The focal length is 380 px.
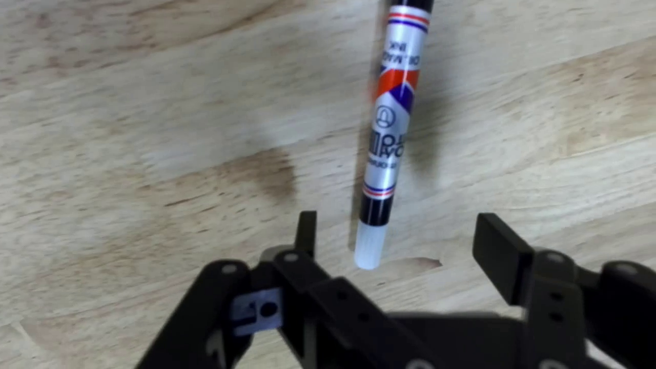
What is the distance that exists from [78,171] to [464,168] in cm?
17.7

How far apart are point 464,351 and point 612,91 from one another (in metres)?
0.167

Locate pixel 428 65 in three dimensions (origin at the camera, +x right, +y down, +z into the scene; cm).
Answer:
(4.2, -5.2, 16.1)

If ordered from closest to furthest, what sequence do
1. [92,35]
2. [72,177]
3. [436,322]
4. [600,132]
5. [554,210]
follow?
[436,322], [92,35], [72,177], [600,132], [554,210]

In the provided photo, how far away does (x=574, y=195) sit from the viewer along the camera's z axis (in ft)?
0.694

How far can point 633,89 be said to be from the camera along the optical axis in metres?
0.184

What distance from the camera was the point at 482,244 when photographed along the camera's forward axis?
0.157 metres

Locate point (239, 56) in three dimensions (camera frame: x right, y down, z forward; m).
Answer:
(-0.035, -0.051, 0.147)

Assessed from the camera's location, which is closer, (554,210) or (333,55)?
(333,55)

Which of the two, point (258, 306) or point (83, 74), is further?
point (83, 74)

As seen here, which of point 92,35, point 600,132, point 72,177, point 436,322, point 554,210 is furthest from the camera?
point 554,210

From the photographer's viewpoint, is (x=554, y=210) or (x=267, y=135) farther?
(x=554, y=210)

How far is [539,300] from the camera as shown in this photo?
92 mm

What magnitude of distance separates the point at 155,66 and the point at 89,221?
80 millimetres

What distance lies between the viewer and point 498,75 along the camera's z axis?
0.553 feet

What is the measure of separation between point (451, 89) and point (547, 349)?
12.1 cm

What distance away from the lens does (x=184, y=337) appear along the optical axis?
86 mm

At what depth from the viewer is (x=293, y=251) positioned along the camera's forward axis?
0.123 metres

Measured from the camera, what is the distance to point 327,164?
0.177 metres

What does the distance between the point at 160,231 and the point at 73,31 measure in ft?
0.296

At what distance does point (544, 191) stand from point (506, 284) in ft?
0.311

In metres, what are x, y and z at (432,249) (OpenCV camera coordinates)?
(0.059, 0.036, 0.214)

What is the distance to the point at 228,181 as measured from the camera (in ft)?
0.566
